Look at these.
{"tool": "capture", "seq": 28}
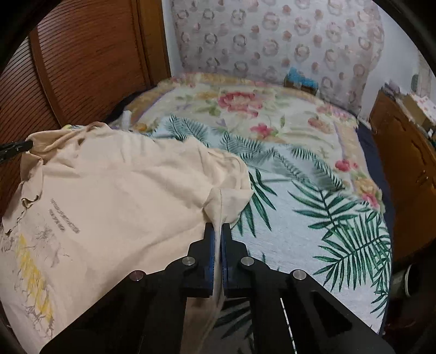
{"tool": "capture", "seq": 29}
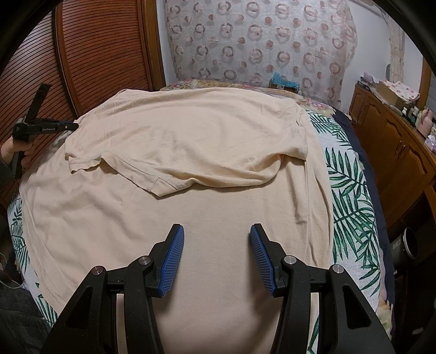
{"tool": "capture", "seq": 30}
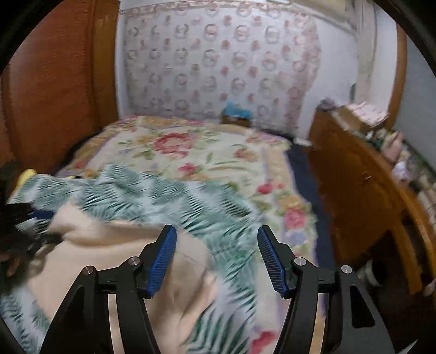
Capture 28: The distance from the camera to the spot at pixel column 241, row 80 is 101.8 cm.
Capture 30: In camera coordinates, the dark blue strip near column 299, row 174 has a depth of 83.4 cm.
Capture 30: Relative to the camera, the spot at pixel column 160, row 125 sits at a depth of 106.1 cm.
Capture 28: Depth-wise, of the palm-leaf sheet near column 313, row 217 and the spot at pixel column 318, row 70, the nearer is the palm-leaf sheet near column 313, row 217.
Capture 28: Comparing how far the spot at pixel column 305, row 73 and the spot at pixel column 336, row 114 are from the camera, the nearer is the spot at pixel column 336, row 114.
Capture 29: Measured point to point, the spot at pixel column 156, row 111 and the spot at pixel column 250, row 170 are 22.3 cm apart.
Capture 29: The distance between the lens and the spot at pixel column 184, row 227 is 14.3 cm.
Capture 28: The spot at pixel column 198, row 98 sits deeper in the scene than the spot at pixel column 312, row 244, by 74.5 cm.
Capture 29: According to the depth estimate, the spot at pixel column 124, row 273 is 6.9 cm from the camera.
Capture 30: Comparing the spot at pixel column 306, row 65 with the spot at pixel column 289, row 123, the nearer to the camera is the spot at pixel column 306, row 65.
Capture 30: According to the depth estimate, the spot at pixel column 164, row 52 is 131.7 cm from the camera.
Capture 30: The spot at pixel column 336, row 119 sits 115.3 cm from the camera.
